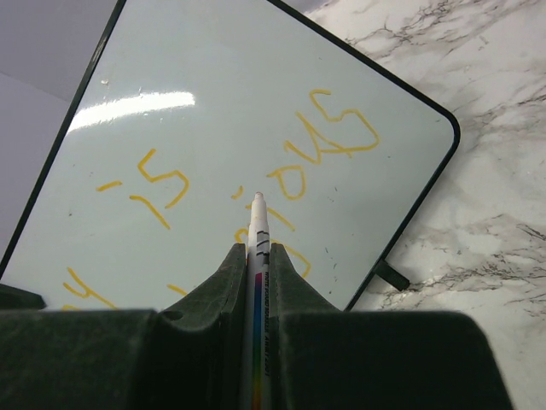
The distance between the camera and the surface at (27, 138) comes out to 29.5 inches.
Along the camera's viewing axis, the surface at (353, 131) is 12.2 inches out.
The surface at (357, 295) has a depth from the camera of 11.6 inches.
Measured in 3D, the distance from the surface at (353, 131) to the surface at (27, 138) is 30.5 inches.
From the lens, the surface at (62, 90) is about 30.8 inches away.
